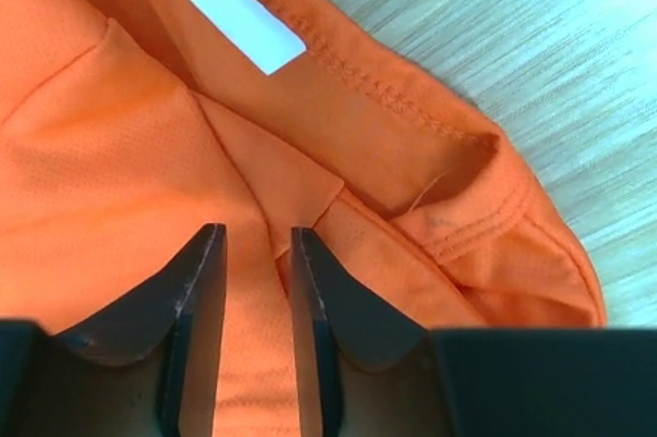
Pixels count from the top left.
**The orange t-shirt near [18, 117] sits toward which compass direction, west or east, if this photo was taken with the camera level and looking north?**
west

**Would cropping away the right half of this picture keep the part of the orange t-shirt near [18, 117] in view?**
yes

